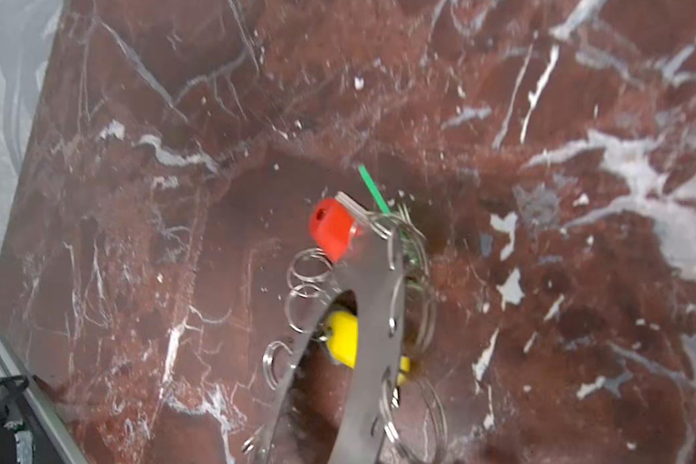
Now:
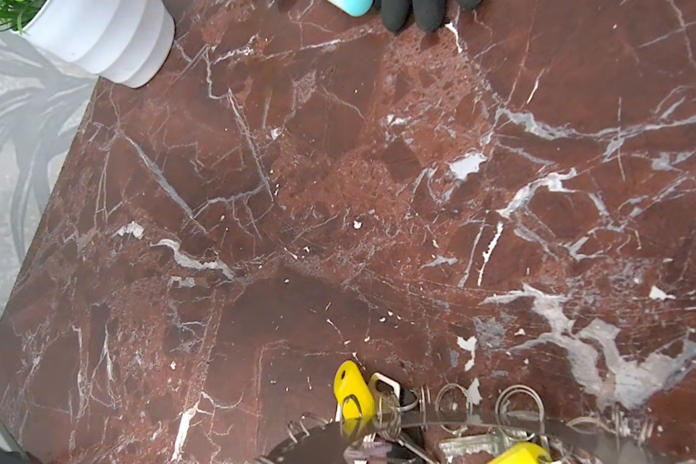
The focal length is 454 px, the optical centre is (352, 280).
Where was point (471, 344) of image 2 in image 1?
[509, 224]
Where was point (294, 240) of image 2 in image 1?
[283, 115]
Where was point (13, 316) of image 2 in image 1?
[13, 237]
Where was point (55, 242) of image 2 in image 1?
[44, 155]
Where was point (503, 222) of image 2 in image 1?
[559, 46]
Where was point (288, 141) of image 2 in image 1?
out of view
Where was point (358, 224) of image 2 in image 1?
[360, 82]
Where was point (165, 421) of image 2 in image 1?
[155, 339]
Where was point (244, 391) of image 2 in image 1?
[233, 303]
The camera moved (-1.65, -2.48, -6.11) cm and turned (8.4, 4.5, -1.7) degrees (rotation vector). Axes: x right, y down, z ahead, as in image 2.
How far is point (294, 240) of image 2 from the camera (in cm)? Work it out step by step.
Match in image 1: (283, 115)
Lens distortion: small, but non-square pixels can throw off triangulation
Depth ~ 33.1 cm
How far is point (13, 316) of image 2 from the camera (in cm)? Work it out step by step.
Match in image 1: (13, 237)
Lens distortion: small
Corrected for the turn = (13, 237) rotated by (-8.4, -4.5, 1.7) degrees = (-44, 292)
Disparity in x = -44 - 13 = -57 px
Pixels from centre = -44 - 352 = -396 px
Depth = (focal length * move right - pixels from centre * move ahead) / disparity = (454 * (-1.65) - (-396) * (-6.11)) / (-57) = (-749.1 - 2419.56) / (-57) = -3168.66 / (-57) = 55.6 cm
